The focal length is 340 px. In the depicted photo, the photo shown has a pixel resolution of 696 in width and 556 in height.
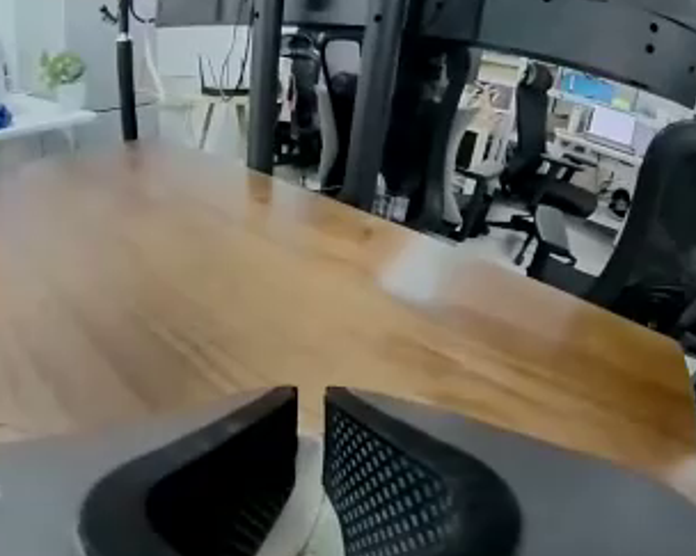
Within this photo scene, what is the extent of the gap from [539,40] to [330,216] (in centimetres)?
36.7

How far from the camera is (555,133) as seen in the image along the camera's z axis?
2119mm

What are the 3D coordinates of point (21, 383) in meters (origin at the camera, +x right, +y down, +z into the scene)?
(-0.210, 0.078, 0.169)

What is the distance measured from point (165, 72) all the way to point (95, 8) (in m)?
0.579

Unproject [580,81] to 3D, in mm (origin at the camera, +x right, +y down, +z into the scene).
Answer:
(1726, -1359, 2002)

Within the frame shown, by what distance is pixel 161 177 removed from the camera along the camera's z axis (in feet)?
1.554

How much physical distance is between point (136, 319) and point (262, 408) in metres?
0.200

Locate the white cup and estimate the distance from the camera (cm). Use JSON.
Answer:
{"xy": [298, 536], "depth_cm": 14.9}

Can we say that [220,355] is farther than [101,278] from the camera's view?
No

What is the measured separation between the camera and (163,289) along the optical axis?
0.897ft

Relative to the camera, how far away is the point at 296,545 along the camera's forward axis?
145mm

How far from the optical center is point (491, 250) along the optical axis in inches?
76.55

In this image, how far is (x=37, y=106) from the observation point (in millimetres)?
738

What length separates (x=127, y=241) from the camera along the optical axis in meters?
0.321

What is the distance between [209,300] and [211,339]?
4.5cm

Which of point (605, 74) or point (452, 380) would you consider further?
point (605, 74)

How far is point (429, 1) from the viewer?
398 millimetres

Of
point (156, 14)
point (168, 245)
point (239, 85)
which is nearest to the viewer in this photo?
point (168, 245)
